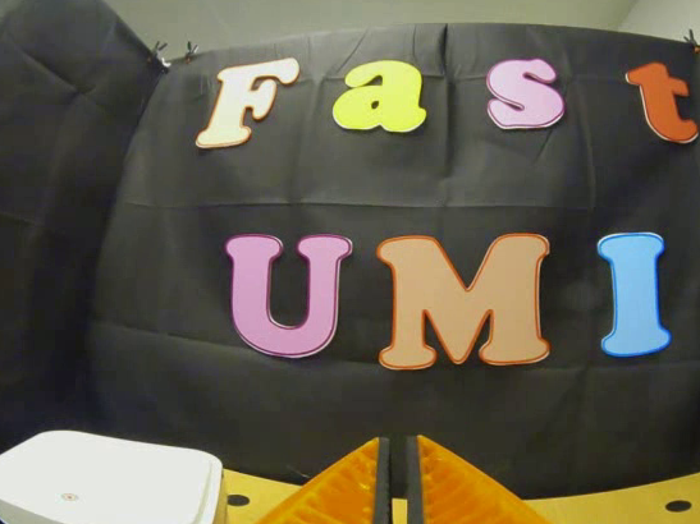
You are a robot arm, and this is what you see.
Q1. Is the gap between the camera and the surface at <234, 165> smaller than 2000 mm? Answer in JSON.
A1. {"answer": true}

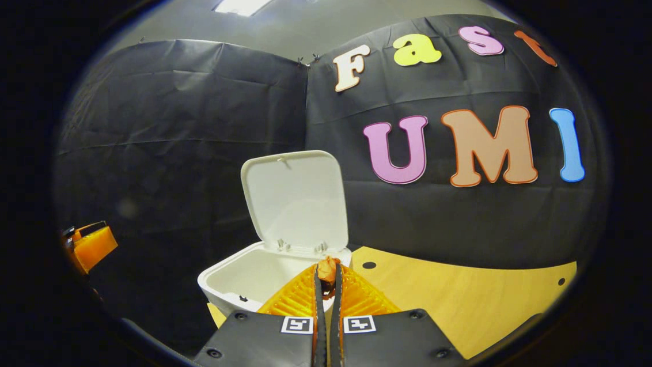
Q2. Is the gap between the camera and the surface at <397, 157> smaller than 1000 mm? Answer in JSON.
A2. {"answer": true}

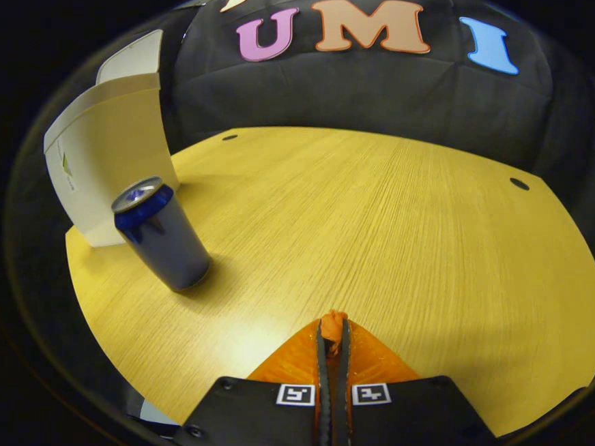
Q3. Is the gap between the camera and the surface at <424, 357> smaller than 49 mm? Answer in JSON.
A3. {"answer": false}

